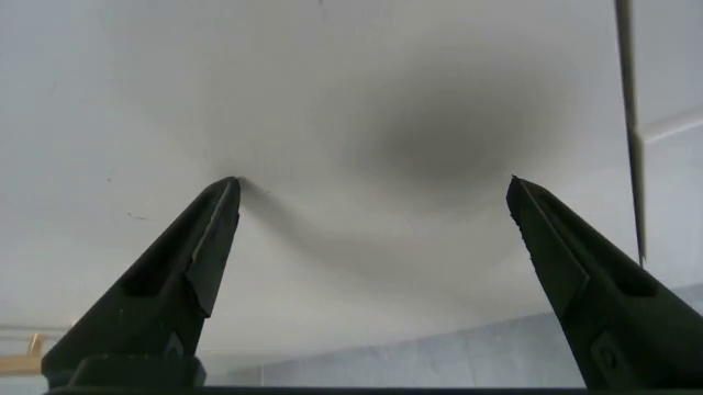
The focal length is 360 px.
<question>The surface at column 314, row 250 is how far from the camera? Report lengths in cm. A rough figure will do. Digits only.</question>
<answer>19</answer>
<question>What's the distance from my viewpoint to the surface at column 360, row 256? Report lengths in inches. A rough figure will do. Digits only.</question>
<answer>8</answer>
